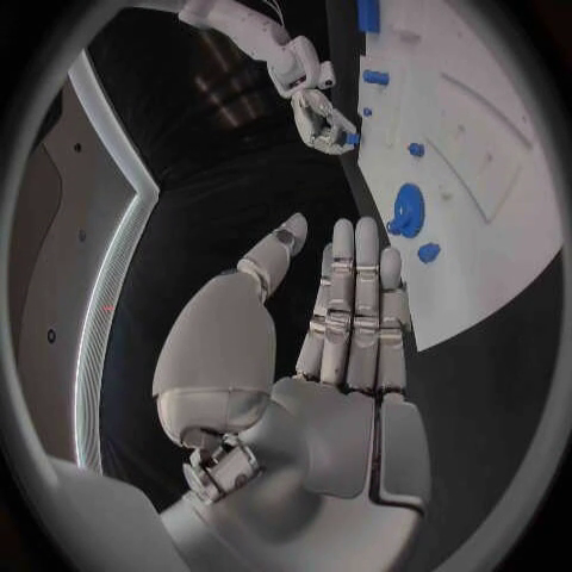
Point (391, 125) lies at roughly seventeen centimetres from the camera.
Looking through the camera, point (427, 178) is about fourteen centimetres away.
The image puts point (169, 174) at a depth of one hundred twenty-six centimetres.
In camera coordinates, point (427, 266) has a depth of seventeen centimetres.
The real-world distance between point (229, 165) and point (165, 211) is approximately sixty-nine centimetres.
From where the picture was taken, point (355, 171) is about forty-one centimetres away.
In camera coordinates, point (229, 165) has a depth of one hundred twenty-four centimetres.
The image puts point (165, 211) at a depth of one hundred nineteen centimetres.
